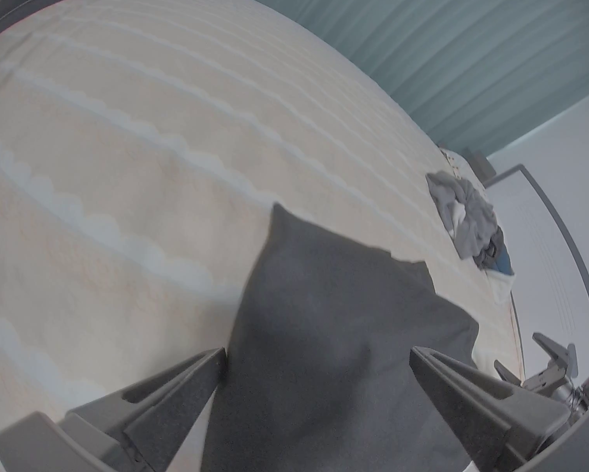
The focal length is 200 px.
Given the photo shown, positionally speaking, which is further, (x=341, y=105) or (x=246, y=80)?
(x=341, y=105)

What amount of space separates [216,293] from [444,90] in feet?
5.62

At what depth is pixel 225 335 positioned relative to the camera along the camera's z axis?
0.322 feet

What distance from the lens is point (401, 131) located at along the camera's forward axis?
1.782ft

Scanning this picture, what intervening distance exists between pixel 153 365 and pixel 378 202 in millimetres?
265

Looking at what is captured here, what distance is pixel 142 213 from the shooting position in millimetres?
103

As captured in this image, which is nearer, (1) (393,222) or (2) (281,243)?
(2) (281,243)

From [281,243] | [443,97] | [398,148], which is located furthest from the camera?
[443,97]

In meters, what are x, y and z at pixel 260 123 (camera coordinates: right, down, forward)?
(-0.035, -0.114, 0.192)

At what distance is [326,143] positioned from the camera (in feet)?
0.79

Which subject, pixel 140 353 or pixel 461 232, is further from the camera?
pixel 461 232

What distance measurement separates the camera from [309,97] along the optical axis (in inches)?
11.20

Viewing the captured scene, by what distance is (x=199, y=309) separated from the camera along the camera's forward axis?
0.320ft

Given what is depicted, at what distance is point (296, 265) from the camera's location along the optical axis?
5.35 inches

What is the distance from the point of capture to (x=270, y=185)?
0.16 m

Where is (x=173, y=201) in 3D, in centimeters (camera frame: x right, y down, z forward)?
(-7.5, -2.2, 11.6)

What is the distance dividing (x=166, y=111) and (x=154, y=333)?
0.542 feet

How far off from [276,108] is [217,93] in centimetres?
6.9

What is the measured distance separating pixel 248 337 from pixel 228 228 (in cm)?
6.7

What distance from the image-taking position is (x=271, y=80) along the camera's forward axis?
250 mm

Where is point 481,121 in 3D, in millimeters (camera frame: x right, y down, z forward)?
(1350, -904, 1019)

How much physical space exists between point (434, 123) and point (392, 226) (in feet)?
5.15

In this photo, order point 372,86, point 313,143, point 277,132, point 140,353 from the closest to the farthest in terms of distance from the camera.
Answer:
point 140,353, point 277,132, point 313,143, point 372,86
